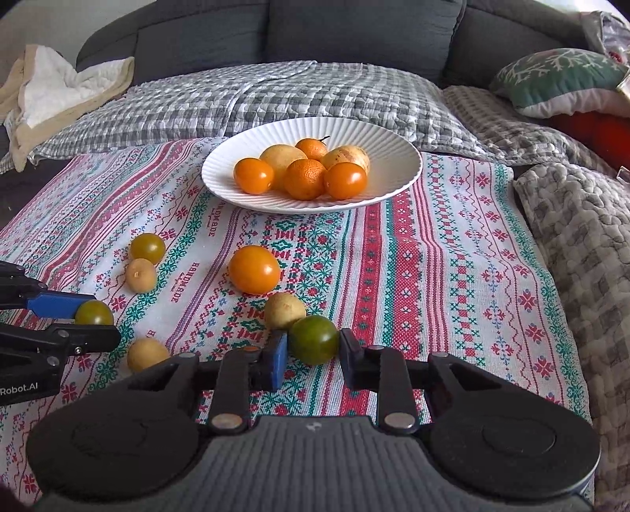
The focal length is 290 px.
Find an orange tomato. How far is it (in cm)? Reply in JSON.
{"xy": [254, 270], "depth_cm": 18.9}
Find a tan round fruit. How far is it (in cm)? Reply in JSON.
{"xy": [284, 310], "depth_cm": 16.6}
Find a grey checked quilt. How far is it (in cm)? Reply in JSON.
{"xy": [276, 95], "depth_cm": 39.1}
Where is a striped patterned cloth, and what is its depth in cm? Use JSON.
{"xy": [453, 276], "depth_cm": 19.5}
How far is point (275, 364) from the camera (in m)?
0.099
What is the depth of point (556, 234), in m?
0.218
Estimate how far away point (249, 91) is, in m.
0.408
